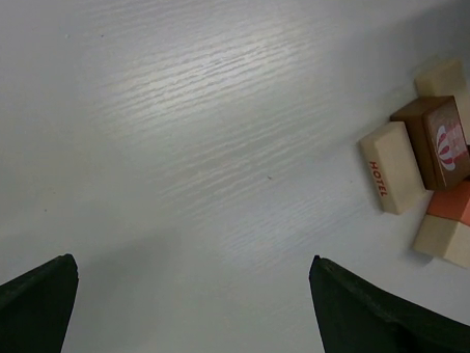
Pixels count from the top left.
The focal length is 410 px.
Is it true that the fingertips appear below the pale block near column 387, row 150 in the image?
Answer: yes
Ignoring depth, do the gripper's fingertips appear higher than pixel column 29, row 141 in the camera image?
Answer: no
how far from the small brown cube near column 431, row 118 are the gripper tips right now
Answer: 20.6 cm
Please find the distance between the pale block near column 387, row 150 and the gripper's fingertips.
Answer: 18.9 cm
